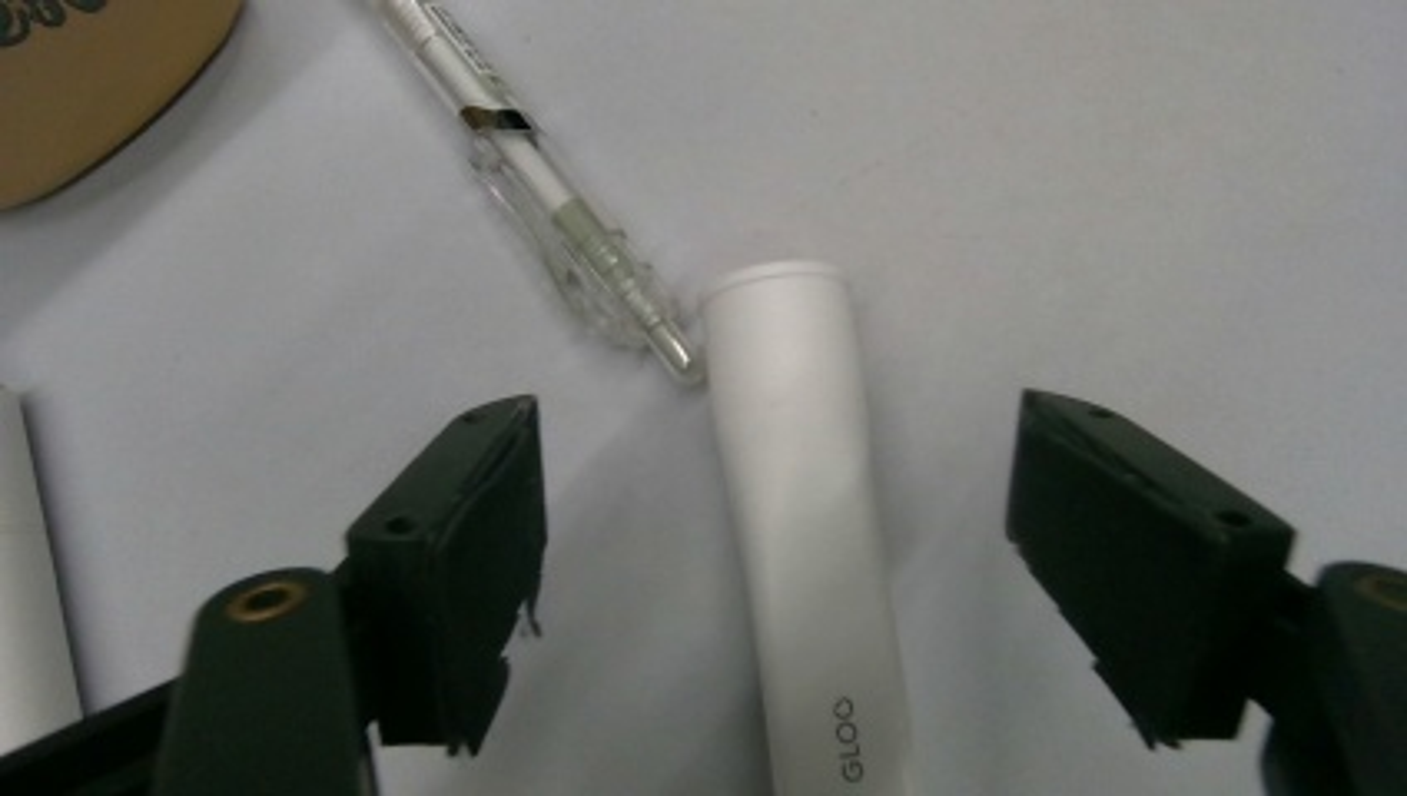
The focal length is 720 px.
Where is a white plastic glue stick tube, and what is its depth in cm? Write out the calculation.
Pixel: (784, 349)
Opposite edges: (741, 542), (876, 523)
Size in the image = √((876 − 741)² + (542 − 523)²) = 136 px
Real size ≈ 1.9 cm
Depth = focal length × real size / size in the image = 720 × 1.9 / 136 = 10.1 cm
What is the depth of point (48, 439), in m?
0.13
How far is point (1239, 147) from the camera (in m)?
0.14
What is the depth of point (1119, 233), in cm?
13.2
